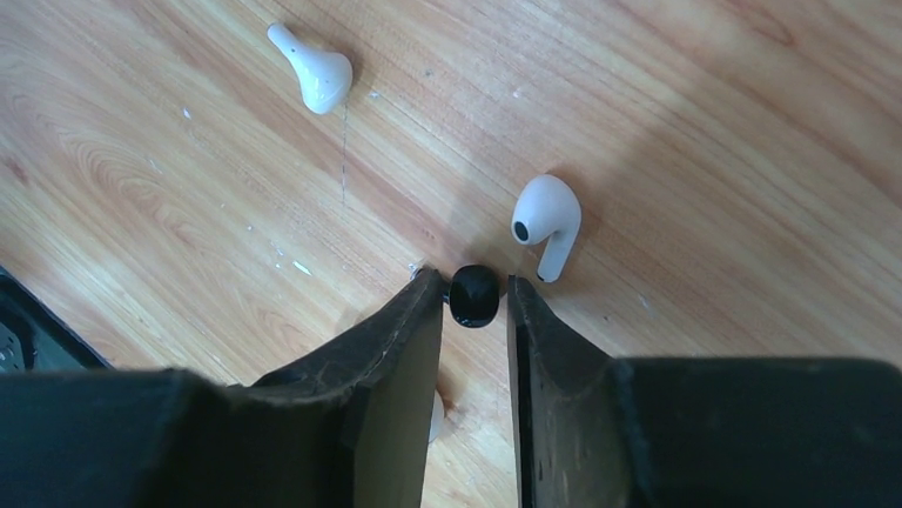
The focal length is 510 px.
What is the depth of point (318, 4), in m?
0.139
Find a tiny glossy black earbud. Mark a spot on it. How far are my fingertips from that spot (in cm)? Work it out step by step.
Where the fingertips would meet: at (472, 284), depth ≈ 14.9 cm
Tiny glossy black earbud: at (471, 296), depth ≈ 14.6 cm
Ahead = object depth - fingertip depth = 14.6 - 14.9 = -0.3 cm
Right of the fingertips ≈ 0.0 cm
Down from the fingertips ≈ 0.3 cm
Straight-line distance = √(ahead² + right² + down²) = √((-0.3)² + 0.0² + 0.3²) = 0.4 cm
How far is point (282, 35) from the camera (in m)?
0.138
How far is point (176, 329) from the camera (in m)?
0.264
